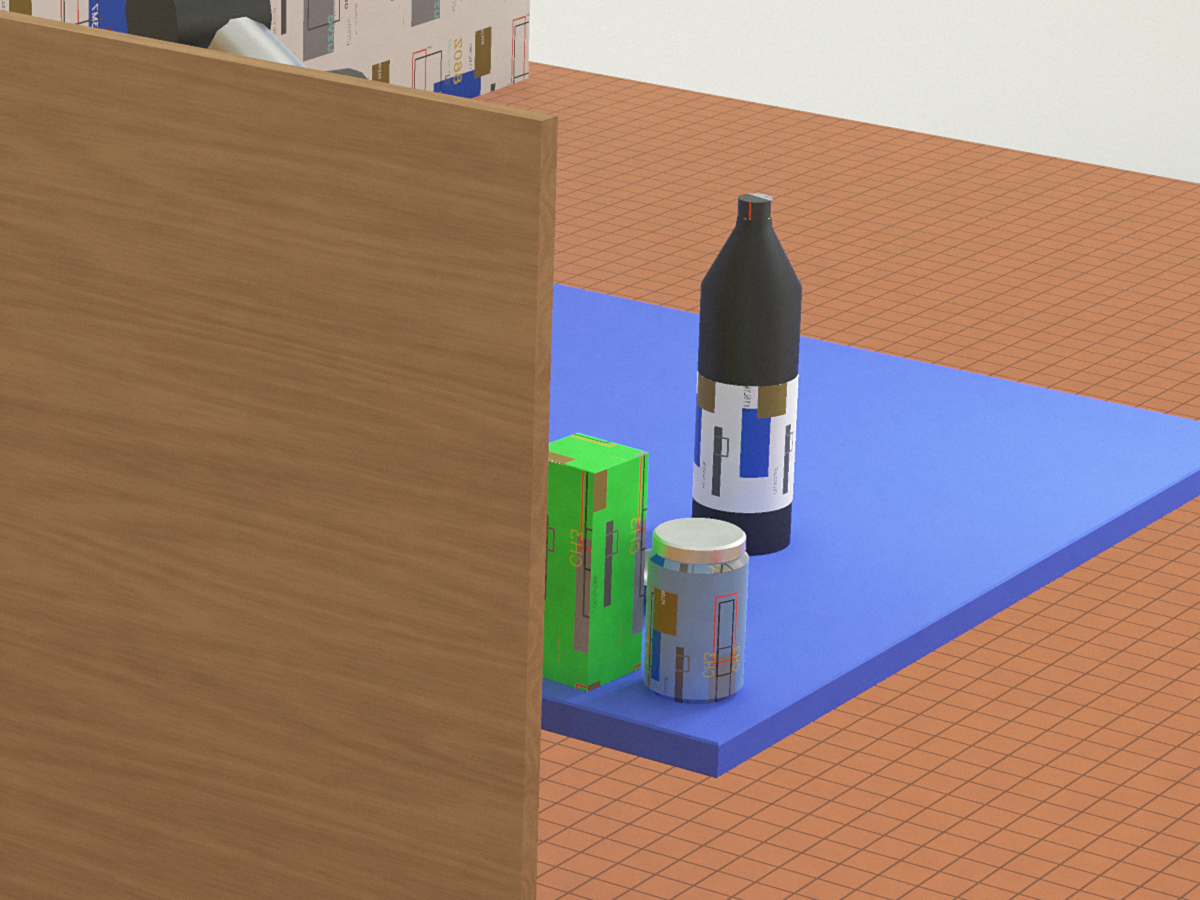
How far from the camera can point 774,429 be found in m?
3.707

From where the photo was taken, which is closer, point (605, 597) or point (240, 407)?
point (240, 407)

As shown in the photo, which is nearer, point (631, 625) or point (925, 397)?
point (631, 625)

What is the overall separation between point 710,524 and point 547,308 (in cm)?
48.4

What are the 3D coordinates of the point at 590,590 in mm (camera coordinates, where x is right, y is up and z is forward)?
(-8, -111, 3393)

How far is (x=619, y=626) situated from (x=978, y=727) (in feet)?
7.301

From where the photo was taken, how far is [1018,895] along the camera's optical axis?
16.716ft

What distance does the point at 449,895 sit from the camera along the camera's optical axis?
10.295 feet

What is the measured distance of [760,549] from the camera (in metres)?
3.738

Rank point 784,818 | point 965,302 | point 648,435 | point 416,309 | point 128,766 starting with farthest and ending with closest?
1. point 965,302
2. point 784,818
3. point 648,435
4. point 128,766
5. point 416,309

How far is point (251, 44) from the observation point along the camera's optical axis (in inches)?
137.43

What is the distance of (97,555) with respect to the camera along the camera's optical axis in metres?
3.248

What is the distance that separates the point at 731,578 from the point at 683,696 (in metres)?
0.104

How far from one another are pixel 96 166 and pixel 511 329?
0.375 m

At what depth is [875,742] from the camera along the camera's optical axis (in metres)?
5.537

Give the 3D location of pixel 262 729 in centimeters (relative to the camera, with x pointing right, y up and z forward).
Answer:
(-25.2, -20.9, 319.9)

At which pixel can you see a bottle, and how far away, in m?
(748, 383), 3.687 m

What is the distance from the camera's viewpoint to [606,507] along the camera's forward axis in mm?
3385
